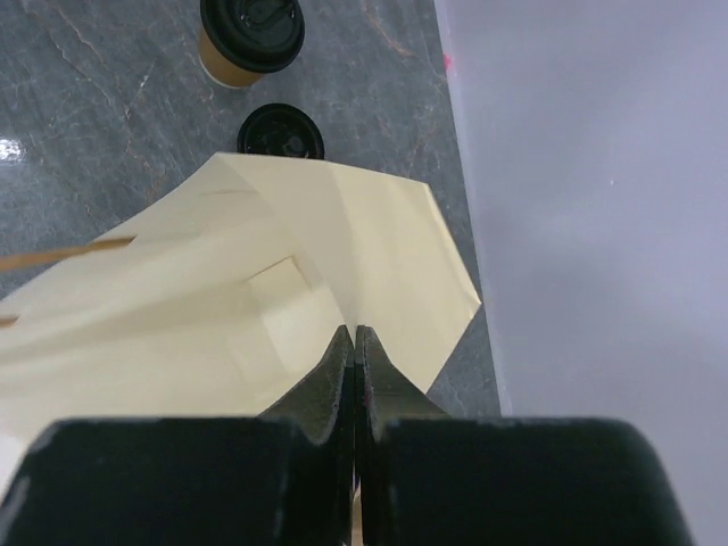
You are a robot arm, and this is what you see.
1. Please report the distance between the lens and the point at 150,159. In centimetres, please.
42.0 centimetres.
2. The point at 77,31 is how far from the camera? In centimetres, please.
It's about 38.8 centimetres away.
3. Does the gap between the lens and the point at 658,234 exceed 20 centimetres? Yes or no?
Yes.
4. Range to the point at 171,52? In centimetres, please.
The camera is 42.8 centimetres from the point at 171,52.
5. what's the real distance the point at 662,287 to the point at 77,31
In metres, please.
Best guess: 0.610 metres.
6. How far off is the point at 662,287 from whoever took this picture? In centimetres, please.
Roughly 45.6 centimetres from the viewpoint.
